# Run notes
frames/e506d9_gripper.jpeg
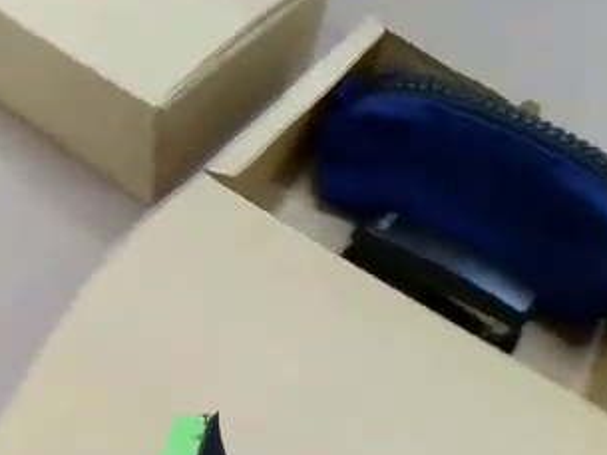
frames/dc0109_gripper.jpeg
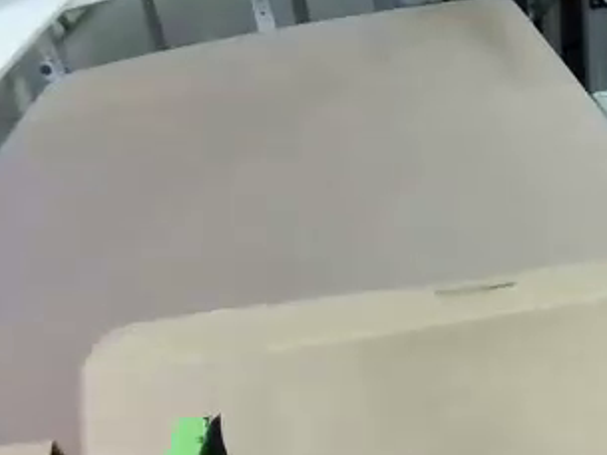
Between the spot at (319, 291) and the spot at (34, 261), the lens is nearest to the spot at (319, 291).
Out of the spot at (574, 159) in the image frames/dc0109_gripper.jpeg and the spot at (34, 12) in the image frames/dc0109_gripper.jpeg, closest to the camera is the spot at (574, 159) in the image frames/dc0109_gripper.jpeg.
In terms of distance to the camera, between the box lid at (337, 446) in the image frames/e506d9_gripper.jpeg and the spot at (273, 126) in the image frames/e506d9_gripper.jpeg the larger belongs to the spot at (273, 126) in the image frames/e506d9_gripper.jpeg.
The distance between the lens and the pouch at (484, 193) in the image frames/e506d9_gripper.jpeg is 396 millimetres.
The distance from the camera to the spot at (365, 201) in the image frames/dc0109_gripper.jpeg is 512 millimetres.
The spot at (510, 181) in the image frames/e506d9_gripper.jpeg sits 384 millimetres from the camera.
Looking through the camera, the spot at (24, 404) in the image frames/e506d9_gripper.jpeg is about 275 millimetres away.
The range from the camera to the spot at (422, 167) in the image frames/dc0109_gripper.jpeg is 534 millimetres.
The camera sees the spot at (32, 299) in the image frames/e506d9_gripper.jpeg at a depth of 388 millimetres.
